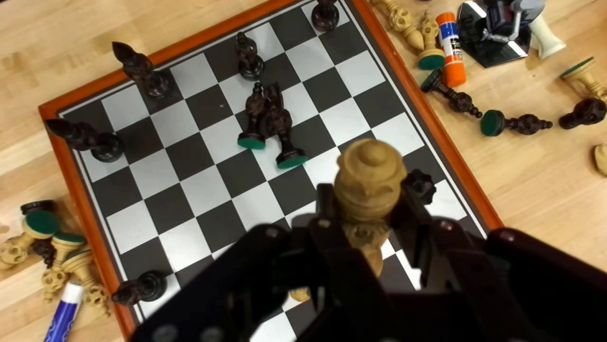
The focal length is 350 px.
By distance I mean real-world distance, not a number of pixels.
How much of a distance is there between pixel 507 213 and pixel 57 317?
0.454 meters

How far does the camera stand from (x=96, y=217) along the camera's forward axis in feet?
1.137

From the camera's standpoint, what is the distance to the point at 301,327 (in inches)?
12.81

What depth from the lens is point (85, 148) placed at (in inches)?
12.18

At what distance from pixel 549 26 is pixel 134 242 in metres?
0.509

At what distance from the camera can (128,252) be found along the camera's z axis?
0.339 metres

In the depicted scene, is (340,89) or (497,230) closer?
(497,230)

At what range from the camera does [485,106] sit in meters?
0.384

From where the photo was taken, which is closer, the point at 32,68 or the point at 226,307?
the point at 226,307

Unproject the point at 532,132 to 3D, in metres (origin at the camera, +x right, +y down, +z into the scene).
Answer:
(0.238, -0.040, 0.363)

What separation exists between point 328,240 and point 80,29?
43.2 cm

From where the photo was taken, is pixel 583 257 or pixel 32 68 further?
pixel 32 68

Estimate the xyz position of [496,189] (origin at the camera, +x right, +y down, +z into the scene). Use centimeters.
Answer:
(20.3, 1.9, 36.7)

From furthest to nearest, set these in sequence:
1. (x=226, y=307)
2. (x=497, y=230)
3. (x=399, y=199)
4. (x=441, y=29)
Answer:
(x=441, y=29), (x=399, y=199), (x=497, y=230), (x=226, y=307)

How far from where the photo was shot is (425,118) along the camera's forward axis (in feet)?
1.215

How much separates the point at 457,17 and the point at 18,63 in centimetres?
50.5

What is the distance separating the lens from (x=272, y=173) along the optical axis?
13.85 inches

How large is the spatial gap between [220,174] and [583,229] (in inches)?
14.83

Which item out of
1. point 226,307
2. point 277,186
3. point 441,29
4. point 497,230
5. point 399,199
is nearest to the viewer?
point 226,307

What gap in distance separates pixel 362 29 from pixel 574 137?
257 mm

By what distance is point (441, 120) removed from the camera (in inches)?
14.99

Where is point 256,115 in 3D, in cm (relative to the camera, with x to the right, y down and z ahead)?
(-4.7, -5.6, 34.8)

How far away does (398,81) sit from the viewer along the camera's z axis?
36.9 cm
